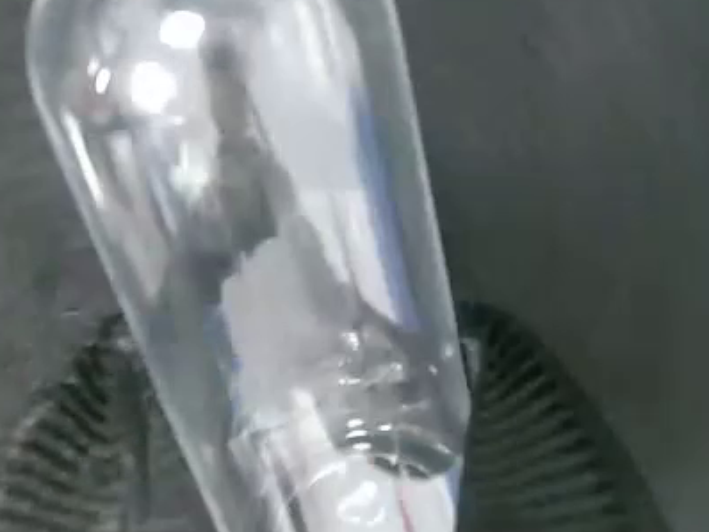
**how far the point at [440, 187] from the point at [513, 470]
[centimeters]**
4.4

**Please report the distance between the lens and the point at [440, 187]. [centimeters]**
12.2

**Between the point at [22, 502] and the point at [585, 209], which is at greater depth?**
point at [585, 209]

**I'm wondering how far the point at [410, 54] is from the point at [61, 518]. [centimeters]**
7.4

